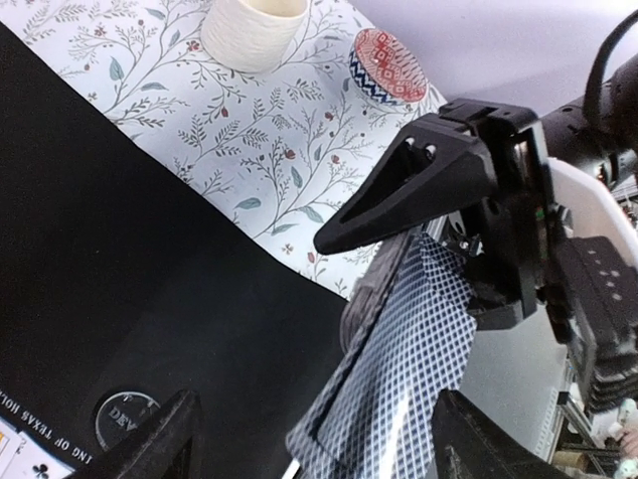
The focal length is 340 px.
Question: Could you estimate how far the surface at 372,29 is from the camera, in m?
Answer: Approximately 0.391 metres.

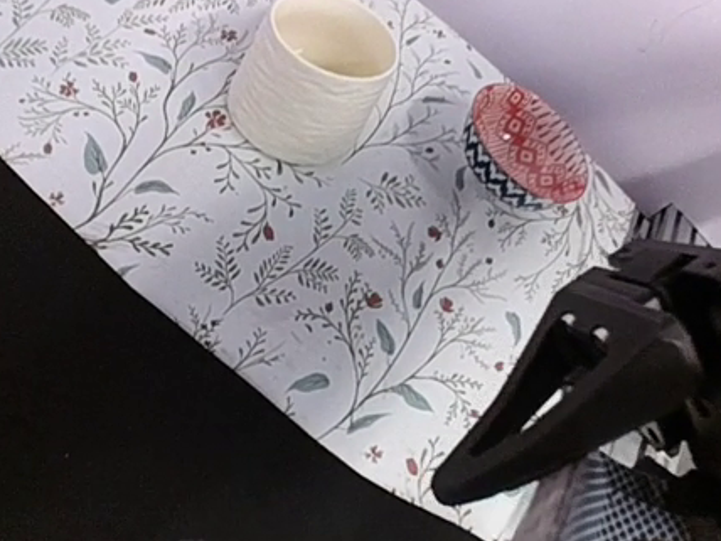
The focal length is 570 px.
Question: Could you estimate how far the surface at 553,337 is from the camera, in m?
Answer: Approximately 0.169 metres.

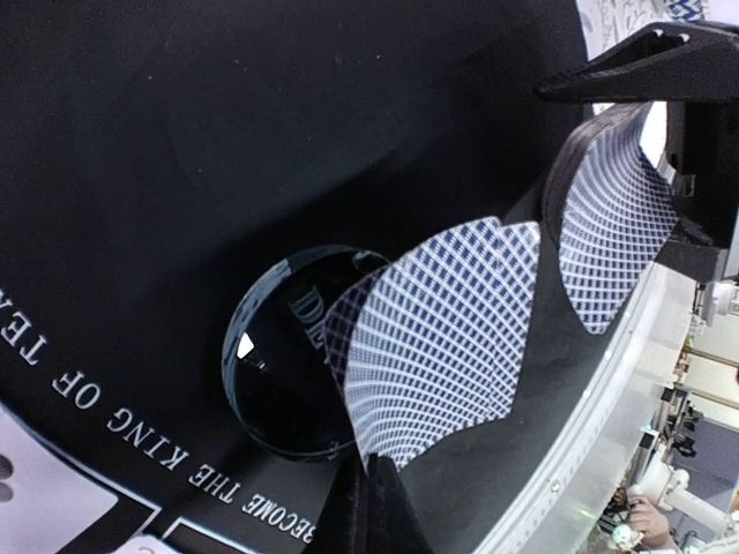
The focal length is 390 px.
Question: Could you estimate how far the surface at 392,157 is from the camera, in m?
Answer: Approximately 0.103 metres.

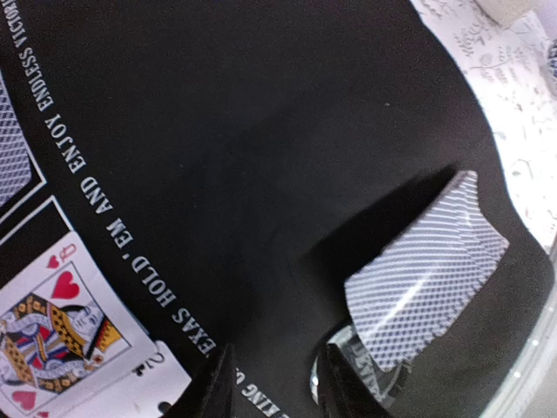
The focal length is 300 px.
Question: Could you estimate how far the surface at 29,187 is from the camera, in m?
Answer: Approximately 0.094 metres.

